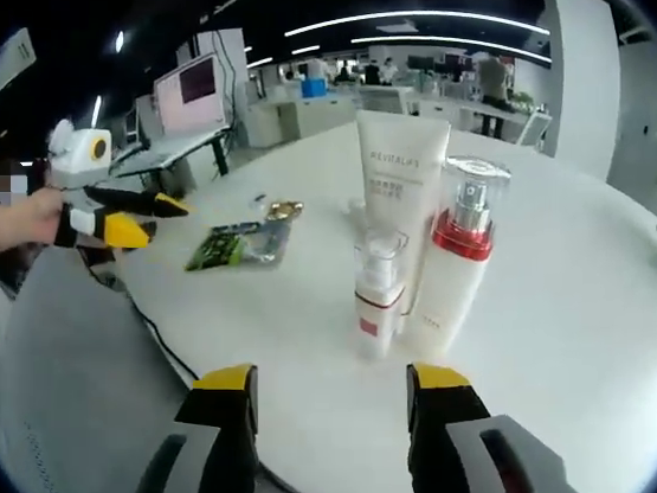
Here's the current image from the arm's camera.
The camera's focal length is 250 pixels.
greater camera distance (the spot at pixel x=535, y=334, the spot at pixel x=257, y=250): the spot at pixel x=257, y=250
the spot at pixel x=320, y=107 depth from viewpoint: 101.4 inches
depth to the spot at pixel x=321, y=262: 12.6 inches
camera range to the spot at pixel x=150, y=403: 6.8 inches
